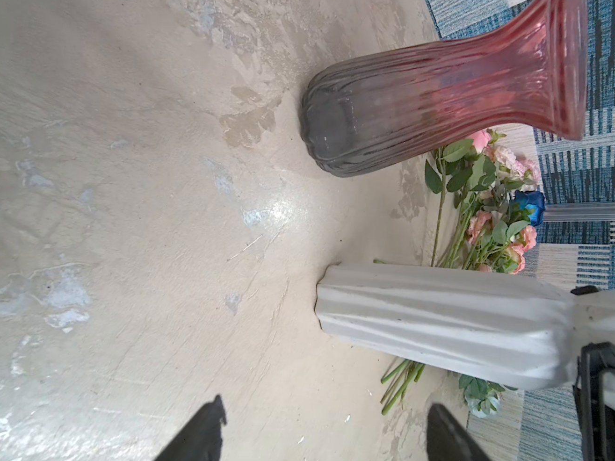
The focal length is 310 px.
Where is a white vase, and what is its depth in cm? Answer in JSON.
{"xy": [503, 328], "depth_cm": 21.8}
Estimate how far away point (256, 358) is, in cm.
28.2
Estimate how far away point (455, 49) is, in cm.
22.4
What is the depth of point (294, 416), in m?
0.32
